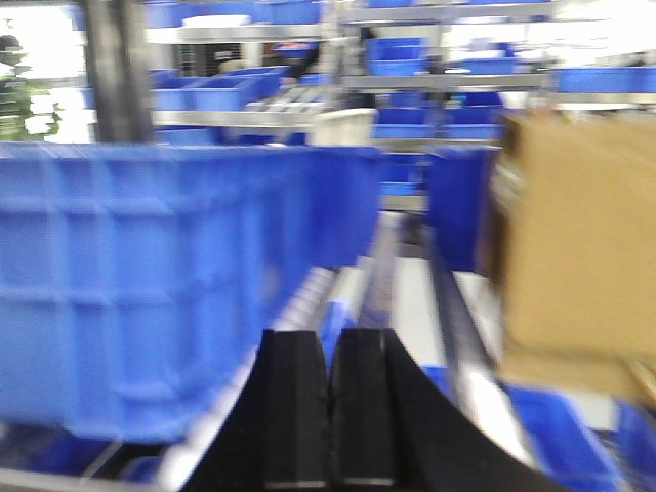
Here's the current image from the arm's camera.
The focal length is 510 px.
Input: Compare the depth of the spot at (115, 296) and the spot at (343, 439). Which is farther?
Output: The spot at (115, 296)
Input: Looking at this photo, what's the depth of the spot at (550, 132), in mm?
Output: 316 mm
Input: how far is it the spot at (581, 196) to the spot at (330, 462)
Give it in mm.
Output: 295 mm
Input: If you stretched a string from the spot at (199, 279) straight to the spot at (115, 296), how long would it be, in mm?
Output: 47 mm
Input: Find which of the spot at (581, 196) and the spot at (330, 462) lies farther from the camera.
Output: The spot at (581, 196)
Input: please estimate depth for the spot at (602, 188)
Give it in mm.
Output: 313 mm
